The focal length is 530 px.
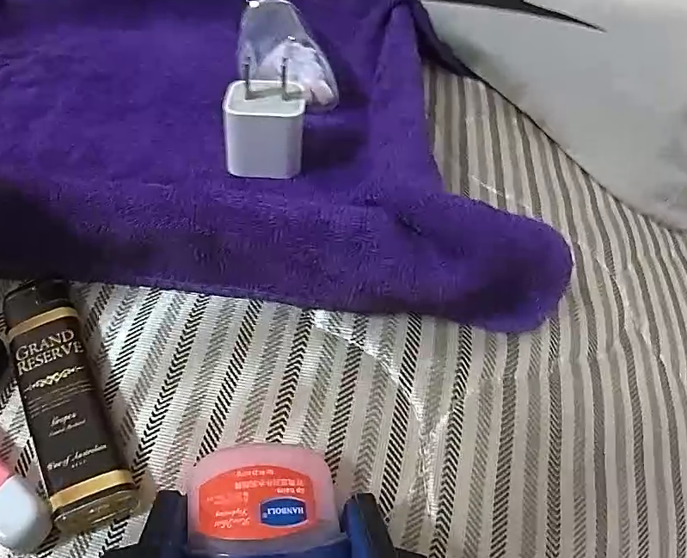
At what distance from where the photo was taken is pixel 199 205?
5.18 inches

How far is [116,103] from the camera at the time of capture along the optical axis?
0.221 metres

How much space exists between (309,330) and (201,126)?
4.29 inches

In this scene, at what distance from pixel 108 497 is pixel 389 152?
0.418 feet

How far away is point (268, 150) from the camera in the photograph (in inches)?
7.17

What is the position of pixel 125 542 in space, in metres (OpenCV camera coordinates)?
(-0.051, 0.061, 0.106)

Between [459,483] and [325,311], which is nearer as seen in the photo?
[459,483]

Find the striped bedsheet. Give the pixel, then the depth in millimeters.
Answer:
[643, 477], 137 millimeters

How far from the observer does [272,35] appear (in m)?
0.215

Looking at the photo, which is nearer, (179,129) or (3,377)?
(3,377)

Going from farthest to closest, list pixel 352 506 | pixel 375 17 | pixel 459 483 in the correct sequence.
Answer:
pixel 375 17
pixel 459 483
pixel 352 506

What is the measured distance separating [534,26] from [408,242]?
15.6 cm

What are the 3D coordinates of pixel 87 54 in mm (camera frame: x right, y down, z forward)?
(-137, -134, 256)

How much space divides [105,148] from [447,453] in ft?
0.567

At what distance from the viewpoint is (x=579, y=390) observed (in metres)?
0.153

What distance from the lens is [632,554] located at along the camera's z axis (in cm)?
11.9

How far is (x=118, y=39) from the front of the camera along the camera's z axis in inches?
10.56

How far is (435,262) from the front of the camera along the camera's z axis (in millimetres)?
137
